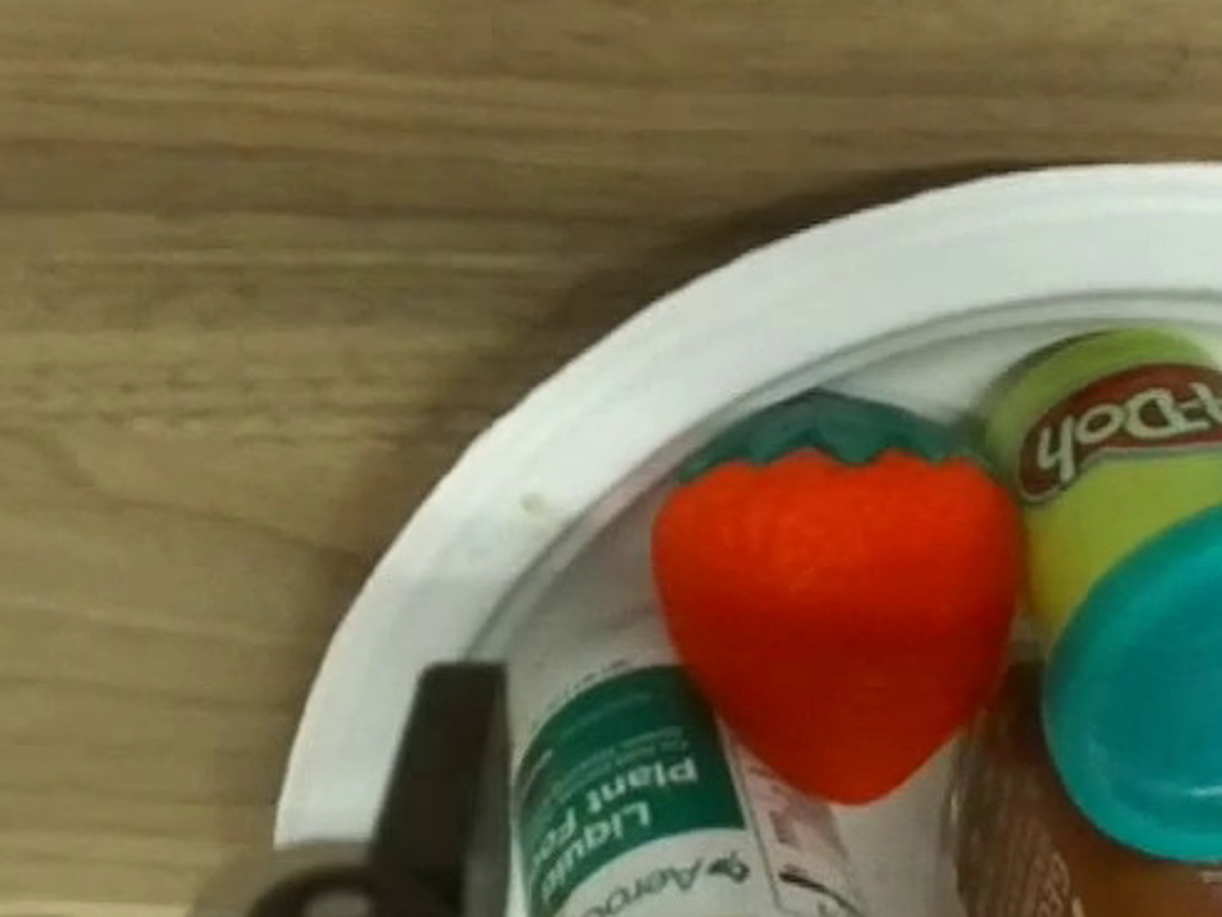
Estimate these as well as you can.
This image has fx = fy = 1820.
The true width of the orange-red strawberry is 4.3 centimetres.
